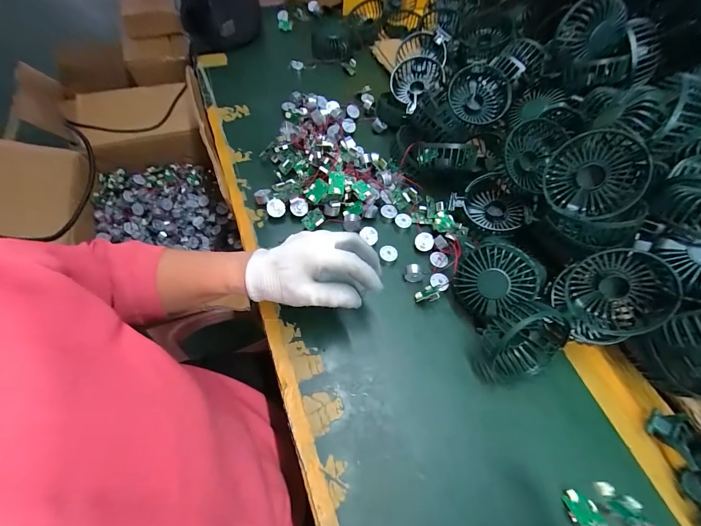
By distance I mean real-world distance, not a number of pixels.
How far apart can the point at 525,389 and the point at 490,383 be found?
35mm

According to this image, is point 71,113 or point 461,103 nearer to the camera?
point 461,103

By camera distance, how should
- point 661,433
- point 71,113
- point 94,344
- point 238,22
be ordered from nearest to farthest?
point 94,344 → point 661,433 → point 238,22 → point 71,113

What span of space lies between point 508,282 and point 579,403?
15.2cm

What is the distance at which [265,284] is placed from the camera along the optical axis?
286 mm

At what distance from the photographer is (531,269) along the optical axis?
34.2 cm

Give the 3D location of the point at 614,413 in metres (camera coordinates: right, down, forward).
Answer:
(0.285, 0.163, 0.341)

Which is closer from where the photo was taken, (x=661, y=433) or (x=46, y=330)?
(x=46, y=330)

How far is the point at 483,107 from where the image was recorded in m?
0.49

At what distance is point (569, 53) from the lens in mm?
443

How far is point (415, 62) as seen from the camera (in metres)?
0.55

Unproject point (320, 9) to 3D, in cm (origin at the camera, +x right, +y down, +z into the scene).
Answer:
(-6.9, -59.0, 73.6)

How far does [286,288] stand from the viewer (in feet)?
0.94

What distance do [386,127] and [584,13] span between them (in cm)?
29.3

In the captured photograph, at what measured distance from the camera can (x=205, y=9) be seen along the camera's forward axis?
23.96 inches

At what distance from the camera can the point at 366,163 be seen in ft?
1.54

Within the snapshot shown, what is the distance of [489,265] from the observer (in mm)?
344

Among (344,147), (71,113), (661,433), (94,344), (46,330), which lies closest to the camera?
(46,330)

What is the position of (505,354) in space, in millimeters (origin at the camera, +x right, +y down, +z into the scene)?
(173, 102, 352)

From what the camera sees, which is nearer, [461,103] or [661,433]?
[661,433]

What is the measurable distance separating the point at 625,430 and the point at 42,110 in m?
1.81

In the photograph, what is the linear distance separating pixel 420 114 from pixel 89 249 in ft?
1.46

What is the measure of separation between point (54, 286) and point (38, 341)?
4.1cm
